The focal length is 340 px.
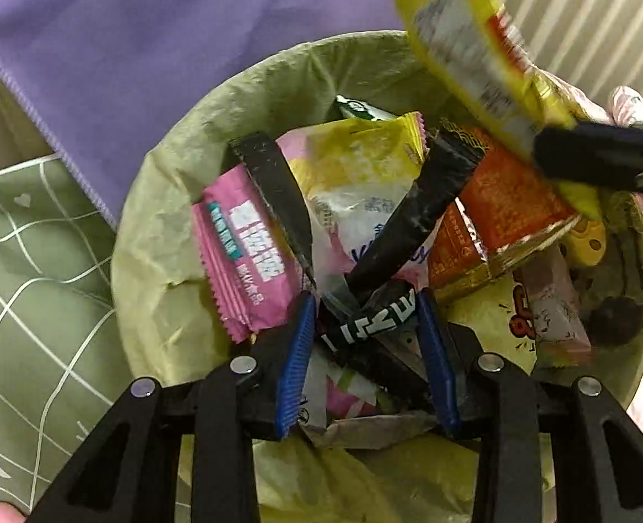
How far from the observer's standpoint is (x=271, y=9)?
139mm

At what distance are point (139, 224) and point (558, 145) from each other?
0.441 feet

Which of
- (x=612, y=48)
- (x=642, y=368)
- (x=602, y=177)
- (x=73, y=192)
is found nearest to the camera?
(x=602, y=177)

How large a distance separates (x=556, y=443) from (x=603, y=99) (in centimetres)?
226.8

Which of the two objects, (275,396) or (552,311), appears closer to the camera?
(275,396)

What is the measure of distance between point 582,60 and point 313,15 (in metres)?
2.063

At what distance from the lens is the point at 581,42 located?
3.846 ft

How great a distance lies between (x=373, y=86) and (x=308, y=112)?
3.7 cm

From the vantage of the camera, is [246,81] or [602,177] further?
[246,81]

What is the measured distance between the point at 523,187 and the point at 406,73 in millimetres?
83

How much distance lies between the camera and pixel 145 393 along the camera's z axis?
71 millimetres

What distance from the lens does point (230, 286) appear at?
11.3 centimetres

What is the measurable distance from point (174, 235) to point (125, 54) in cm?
9.3

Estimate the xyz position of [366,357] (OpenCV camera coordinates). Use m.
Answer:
(0.017, 0.037, 0.129)

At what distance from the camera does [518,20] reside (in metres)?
1.310

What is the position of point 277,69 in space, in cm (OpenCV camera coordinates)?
(-2.0, -7.8, 12.4)

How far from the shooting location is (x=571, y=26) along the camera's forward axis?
113.6 cm

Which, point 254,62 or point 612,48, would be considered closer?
point 254,62

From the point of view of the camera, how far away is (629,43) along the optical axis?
96.3 centimetres

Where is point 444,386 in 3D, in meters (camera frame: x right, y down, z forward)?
(0.030, 0.032, 0.077)

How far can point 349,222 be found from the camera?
0.129 meters

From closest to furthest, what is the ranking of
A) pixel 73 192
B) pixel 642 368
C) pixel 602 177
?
1. pixel 602 177
2. pixel 642 368
3. pixel 73 192

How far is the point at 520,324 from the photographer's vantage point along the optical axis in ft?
0.444
